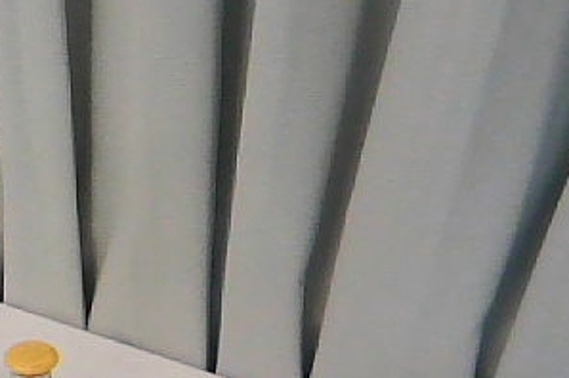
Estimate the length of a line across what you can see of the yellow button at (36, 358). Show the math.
Real size ≈ 3.6 cm
Opposite edges: (6, 358), (58, 358)
Size in pixels = 58 - 6 = 52 px
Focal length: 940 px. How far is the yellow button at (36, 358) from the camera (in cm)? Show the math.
Distance from the camera = focal length · real size / size in pixels = 940 · 3.6 / 52 = 65.1 cm
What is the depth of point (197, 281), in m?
0.75
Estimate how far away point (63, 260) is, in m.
0.80
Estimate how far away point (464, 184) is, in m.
0.60
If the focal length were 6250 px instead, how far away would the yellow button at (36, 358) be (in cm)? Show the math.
Distance from the camera = focal length · real size / size in pixels = 6250 · 3.6 / 52 = 432.7 cm
